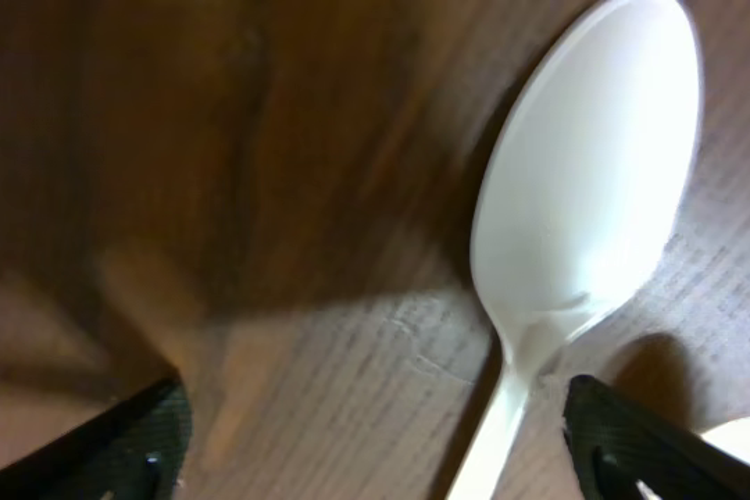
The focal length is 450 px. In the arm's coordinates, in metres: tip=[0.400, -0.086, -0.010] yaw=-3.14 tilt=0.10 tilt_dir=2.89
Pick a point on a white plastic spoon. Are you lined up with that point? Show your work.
White plastic spoon: at (592, 154)
Spot straight below the gripper: (365, 396)
Gap right in the picture ≈ 0.037 m
Gap up in the picture ≈ 0.054 m
Picture right, in the arm's axes = (cos(yaw), sin(yaw)) = (cos(-3.14), sin(-3.14)) = (-1.000, -0.002)
Picture up, in the arm's axes = (-sin(yaw), cos(yaw)) = (0.002, -1.000)
Move = gap right × picture right + gap up × picture up = 0.037 × (-1.000, -0.002) + 0.054 × (0.002, -1.000) = (-0.037, -0.054) m
Target = tip + move = (0.400, -0.086) + (-0.037, -0.054) = (0.363, -0.140) m
Length of the move = √((-0.037)² + (-0.054)²) = 0.065 m
Lined up (within 0.02 m)? 0.065 ≥ 0.02, so no
